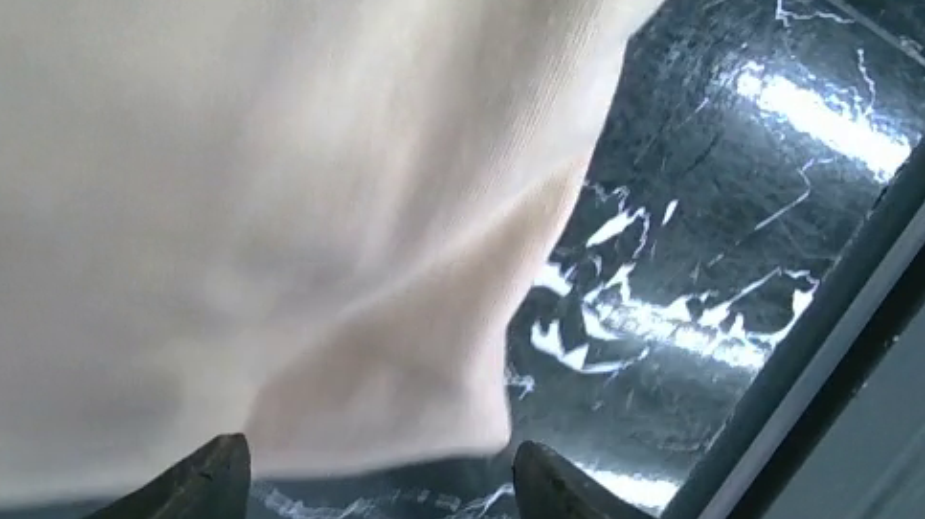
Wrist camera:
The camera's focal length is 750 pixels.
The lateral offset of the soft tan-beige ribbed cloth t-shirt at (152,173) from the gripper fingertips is 3.6 cm left.
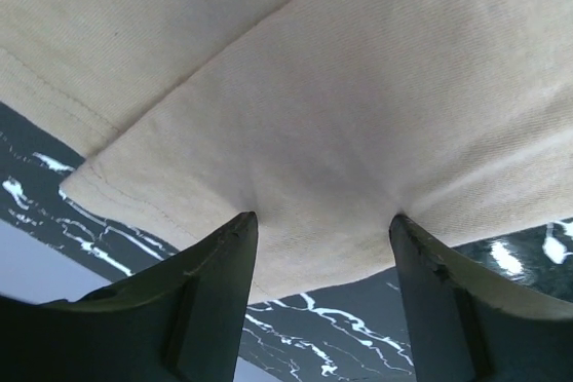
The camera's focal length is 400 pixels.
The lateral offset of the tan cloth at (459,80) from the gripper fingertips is 3.7 cm right.
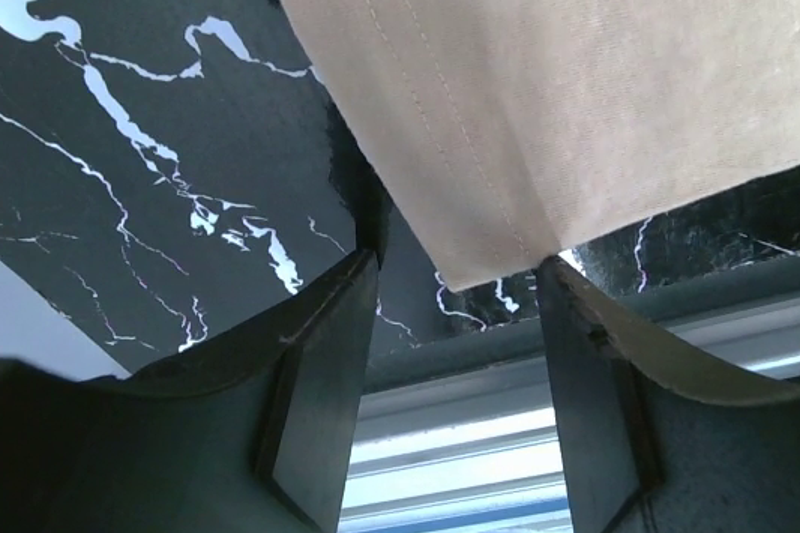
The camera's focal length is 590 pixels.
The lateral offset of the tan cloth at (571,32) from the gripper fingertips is 2.3 cm right.
